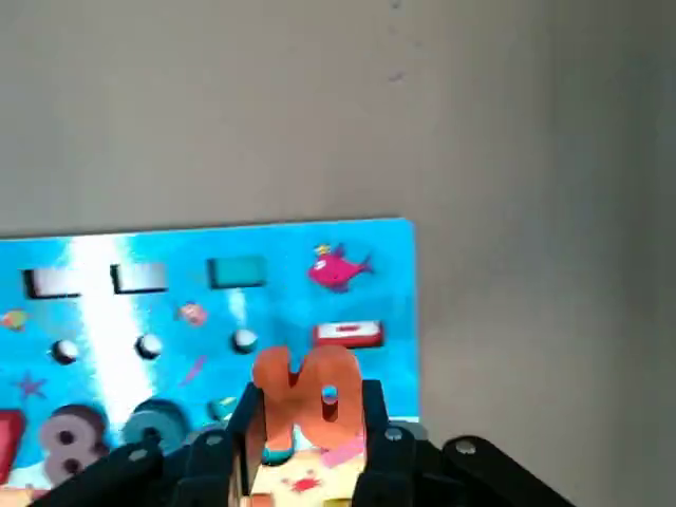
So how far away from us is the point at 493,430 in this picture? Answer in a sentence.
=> I'd say 21.0 cm.
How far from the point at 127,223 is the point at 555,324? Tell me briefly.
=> Roughly 21.1 cm in a straight line.
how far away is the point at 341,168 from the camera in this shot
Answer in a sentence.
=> It's about 18.7 cm away.
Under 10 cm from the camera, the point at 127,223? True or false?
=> False.
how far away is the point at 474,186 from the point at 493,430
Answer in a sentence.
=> That's roughly 12.5 cm.
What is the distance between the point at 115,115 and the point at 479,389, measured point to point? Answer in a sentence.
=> My estimate is 21.5 cm.
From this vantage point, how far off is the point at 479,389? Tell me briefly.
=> Looks like 20.6 cm.
